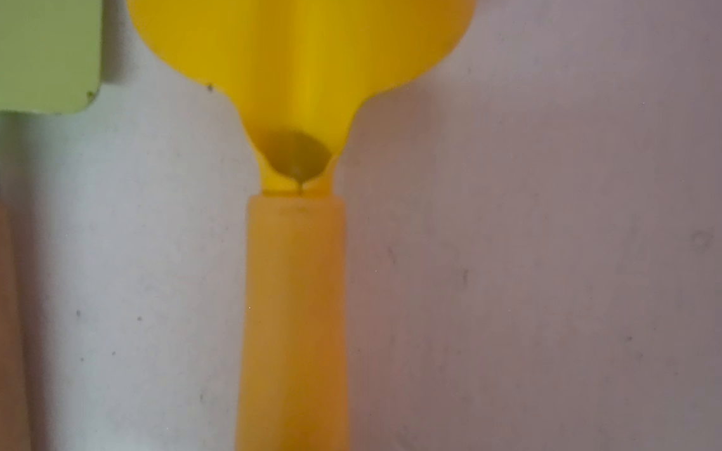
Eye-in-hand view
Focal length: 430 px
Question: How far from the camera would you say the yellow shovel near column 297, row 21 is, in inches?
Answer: around 3.1 inches

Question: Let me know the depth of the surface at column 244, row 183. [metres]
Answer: around 0.101 metres

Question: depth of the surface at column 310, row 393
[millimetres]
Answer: around 73 millimetres

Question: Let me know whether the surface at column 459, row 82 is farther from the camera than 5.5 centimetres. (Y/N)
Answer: Y

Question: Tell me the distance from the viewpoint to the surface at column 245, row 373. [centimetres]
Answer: around 7.5 centimetres

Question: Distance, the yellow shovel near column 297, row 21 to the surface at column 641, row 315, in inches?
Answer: around 3.6 inches

